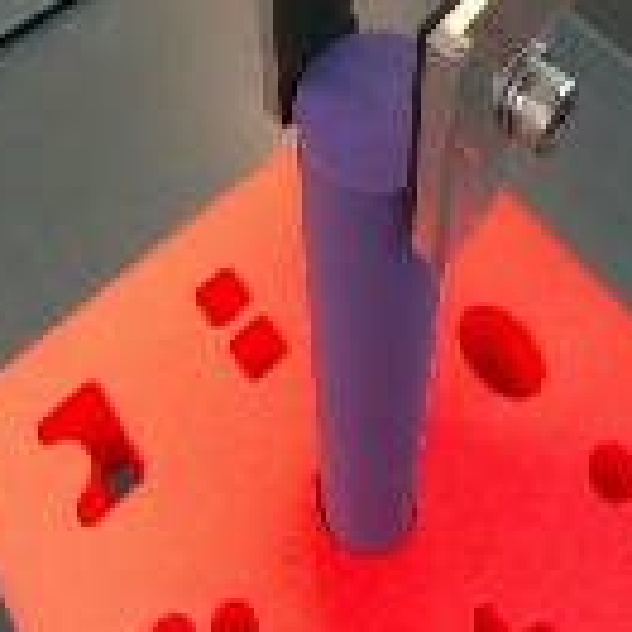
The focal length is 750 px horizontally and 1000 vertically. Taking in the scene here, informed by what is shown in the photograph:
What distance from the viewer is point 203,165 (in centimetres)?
40.7

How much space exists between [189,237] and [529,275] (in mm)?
142

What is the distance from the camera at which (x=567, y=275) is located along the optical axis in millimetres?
299

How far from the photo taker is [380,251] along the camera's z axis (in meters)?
0.149

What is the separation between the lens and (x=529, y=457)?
264mm

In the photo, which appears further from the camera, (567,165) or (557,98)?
(567,165)

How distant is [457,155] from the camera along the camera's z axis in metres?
0.122

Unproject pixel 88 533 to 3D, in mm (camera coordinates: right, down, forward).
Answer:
(-78, 56, 260)

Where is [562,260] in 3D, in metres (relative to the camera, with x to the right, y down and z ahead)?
(0.101, -0.017, 0.303)

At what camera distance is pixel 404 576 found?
247 millimetres

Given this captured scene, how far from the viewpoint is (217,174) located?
403mm

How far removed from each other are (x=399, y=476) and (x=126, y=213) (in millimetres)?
228

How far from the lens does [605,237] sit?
371 millimetres

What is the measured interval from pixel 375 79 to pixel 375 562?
0.140 metres

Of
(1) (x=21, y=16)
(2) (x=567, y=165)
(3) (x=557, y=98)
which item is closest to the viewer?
(3) (x=557, y=98)

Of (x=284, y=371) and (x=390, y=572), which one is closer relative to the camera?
(x=390, y=572)

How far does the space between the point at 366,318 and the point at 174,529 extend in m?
0.124

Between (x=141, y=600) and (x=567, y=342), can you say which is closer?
(x=141, y=600)

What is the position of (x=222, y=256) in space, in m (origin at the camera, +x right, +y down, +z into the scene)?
(-0.039, -0.019, 0.313)

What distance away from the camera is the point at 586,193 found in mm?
384

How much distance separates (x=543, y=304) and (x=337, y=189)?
17.6 cm

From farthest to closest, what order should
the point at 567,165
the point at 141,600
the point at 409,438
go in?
the point at 567,165
the point at 141,600
the point at 409,438

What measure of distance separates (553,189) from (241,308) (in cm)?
17.5
